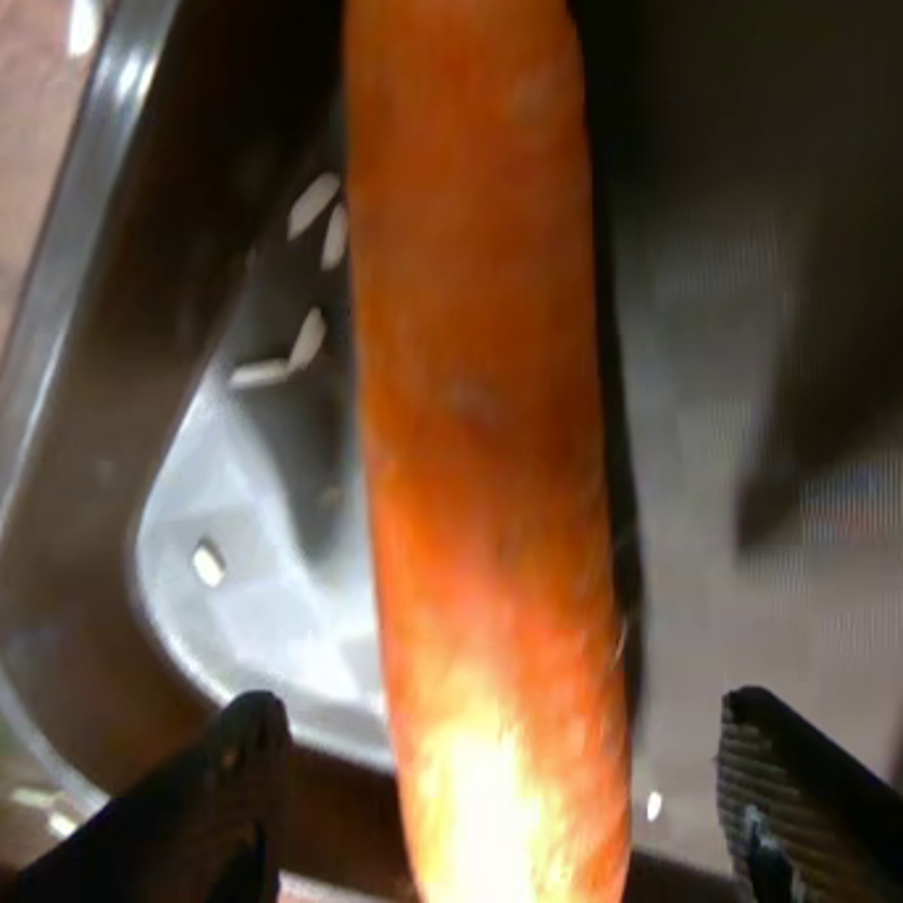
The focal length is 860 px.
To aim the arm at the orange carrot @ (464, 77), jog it zero centimetres left and seven centimetres up.
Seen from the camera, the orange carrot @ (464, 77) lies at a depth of seven centimetres.
